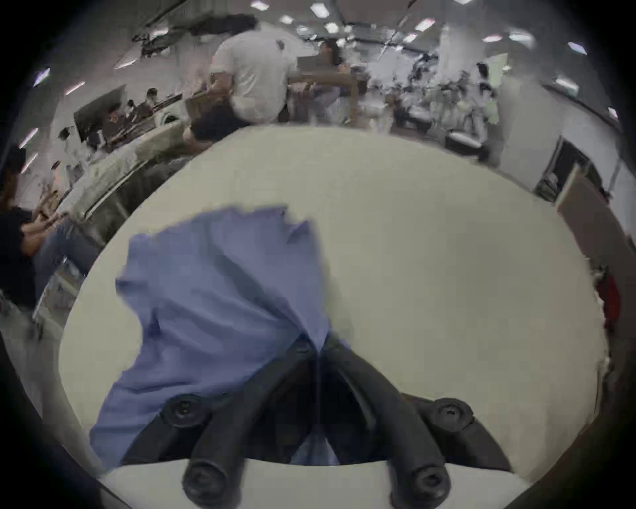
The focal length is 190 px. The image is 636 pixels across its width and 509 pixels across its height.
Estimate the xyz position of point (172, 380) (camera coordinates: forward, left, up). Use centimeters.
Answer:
(11.9, 14.1, -12.2)

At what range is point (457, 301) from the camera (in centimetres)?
21.8

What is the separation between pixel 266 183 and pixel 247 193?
0.050 m

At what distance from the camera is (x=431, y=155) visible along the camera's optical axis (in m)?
0.555

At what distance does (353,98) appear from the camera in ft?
3.698

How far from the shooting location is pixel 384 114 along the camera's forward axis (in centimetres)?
298.8

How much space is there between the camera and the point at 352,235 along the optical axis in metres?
0.290

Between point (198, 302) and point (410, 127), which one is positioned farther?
point (410, 127)

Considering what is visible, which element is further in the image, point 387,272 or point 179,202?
point 179,202

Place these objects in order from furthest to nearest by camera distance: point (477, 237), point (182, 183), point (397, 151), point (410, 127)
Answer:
point (410, 127), point (397, 151), point (182, 183), point (477, 237)

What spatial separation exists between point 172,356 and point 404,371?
0.249 m

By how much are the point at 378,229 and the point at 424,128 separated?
3.443 m

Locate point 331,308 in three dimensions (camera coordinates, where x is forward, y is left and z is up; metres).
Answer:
(0.217, -0.016, -0.063)

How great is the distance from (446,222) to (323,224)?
0.819 ft

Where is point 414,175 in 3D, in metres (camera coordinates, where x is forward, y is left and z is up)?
(0.435, -0.256, 0.213)

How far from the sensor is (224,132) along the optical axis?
94.9 cm

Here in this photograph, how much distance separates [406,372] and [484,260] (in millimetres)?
261

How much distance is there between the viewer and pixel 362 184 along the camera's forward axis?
0.387 metres

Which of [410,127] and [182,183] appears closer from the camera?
[182,183]

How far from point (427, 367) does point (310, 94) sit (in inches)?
100.21

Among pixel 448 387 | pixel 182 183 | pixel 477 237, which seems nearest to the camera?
pixel 448 387

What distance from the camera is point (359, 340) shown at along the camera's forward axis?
194mm

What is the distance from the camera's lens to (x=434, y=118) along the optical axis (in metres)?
2.405
